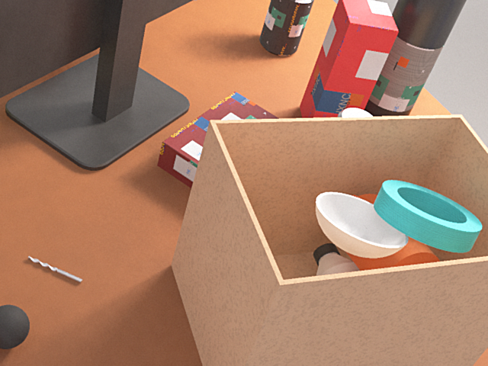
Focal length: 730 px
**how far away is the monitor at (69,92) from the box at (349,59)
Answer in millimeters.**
Around 388 millimetres.

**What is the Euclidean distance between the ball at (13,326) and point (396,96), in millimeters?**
Around 660 millimetres.

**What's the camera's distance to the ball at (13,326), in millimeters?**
Around 702 millimetres.

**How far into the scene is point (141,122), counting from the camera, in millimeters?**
Around 1008 millimetres.

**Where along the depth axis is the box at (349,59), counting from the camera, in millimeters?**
Around 999 millimetres.

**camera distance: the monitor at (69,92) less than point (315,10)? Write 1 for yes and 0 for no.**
1

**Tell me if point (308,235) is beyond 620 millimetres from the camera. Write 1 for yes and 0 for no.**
1

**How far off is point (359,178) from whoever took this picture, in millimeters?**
Around 839 millimetres.

